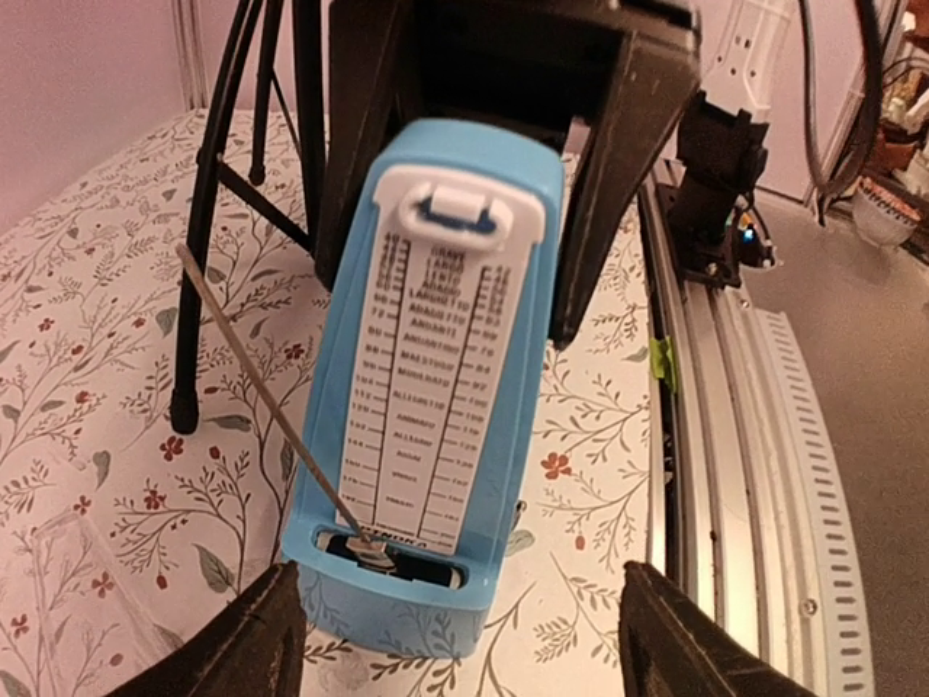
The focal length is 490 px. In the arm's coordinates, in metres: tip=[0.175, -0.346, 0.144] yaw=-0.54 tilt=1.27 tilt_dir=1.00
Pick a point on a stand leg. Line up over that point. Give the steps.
Stand leg: pixel (185, 413)
Spot straight below the gripper: (433, 679)
Offset right in the picture ~ -0.151 m
Offset up in the picture ~ 0.126 m
Picture right, in the arm's axes = (cos(yaw), sin(yaw)) = (cos(-0.54), sin(-0.54)) = (0.858, -0.514)
Picture up, in the arm's axes = (-sin(yaw), cos(yaw)) = (0.514, 0.858)
Move = offset right * picture right + offset up * picture up = -0.151 * (0.858, -0.514) + 0.126 * (0.514, 0.858) = (-0.065, 0.186) m
Goal = tip + move = (0.175, -0.346) + (-0.065, 0.186) = (0.110, -0.160) m
Distance to move = sqrt((-0.065)**2 + 0.186**2) = 0.197 m
Lined up already (within 0.02 m)? 0.197 >= 0.02, so no
